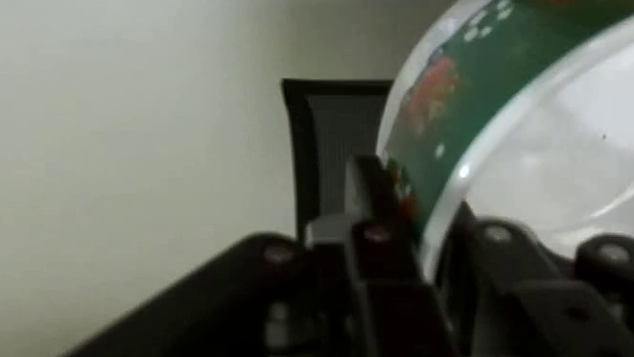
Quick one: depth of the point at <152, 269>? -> It's roughly 168.8 cm from the lens.
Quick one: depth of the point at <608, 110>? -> It's roughly 20.0 cm from the lens.
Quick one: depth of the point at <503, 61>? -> It's roughly 13.7 cm from the lens.
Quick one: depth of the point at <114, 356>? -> It's roughly 9.6 cm from the lens.
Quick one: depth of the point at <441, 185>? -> It's roughly 13.6 cm from the lens.
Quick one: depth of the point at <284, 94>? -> It's roughly 91.4 cm from the lens.
